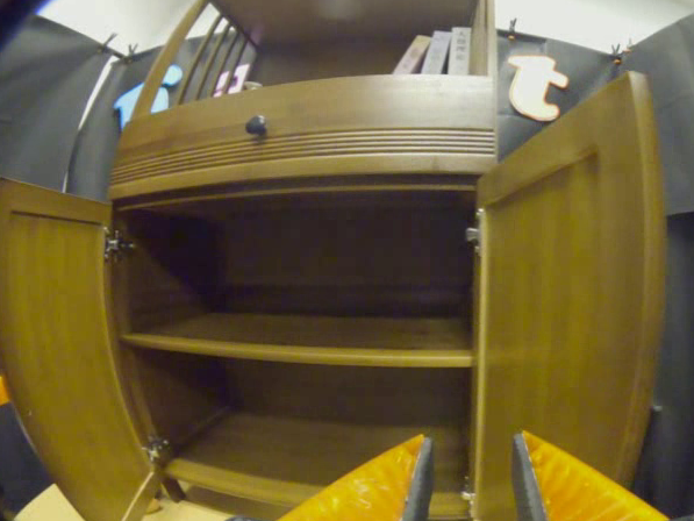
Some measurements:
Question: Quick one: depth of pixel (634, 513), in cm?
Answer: 5.3 cm

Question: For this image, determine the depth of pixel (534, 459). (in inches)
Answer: 3.9 in

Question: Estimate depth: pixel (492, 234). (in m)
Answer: 0.341 m

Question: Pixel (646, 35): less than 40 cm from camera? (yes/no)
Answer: No

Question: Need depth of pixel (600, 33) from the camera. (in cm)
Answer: 96.9 cm

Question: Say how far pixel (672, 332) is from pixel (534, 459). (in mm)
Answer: 1019 mm

